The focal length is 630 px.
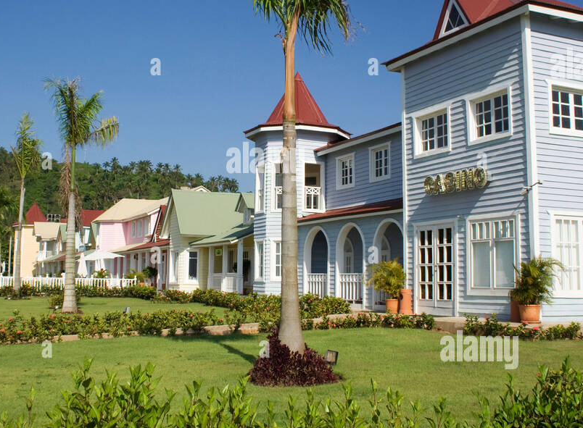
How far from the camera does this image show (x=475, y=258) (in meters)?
16.5

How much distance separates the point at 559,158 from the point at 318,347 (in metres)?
7.53

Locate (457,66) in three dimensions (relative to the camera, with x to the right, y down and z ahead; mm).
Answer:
(4525, -4054, 17327)

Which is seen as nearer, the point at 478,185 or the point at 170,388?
the point at 170,388

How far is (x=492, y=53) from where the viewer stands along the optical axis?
638 inches

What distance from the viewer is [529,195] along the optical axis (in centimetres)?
1478

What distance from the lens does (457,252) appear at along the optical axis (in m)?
17.0

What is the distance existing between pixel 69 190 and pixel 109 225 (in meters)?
33.1

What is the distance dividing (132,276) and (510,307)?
29.2m

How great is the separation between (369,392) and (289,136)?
3931 millimetres

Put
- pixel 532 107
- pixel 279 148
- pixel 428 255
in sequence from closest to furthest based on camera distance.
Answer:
1. pixel 532 107
2. pixel 428 255
3. pixel 279 148

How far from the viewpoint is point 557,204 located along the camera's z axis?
49.4 ft

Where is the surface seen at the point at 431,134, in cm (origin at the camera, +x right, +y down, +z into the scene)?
(408, -235, 1859)

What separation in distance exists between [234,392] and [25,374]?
6.50 m

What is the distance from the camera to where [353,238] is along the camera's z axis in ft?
83.5

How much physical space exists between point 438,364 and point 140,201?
51.2 meters

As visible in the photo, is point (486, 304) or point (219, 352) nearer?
point (219, 352)

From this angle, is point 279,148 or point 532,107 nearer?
point 532,107

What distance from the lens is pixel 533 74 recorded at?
15.1 metres

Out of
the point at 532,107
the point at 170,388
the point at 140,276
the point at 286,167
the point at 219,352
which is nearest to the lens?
the point at 170,388

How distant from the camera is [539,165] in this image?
586 inches

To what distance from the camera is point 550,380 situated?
5352 millimetres

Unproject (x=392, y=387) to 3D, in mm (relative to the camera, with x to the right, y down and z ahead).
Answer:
(1324, 2285, 8415)
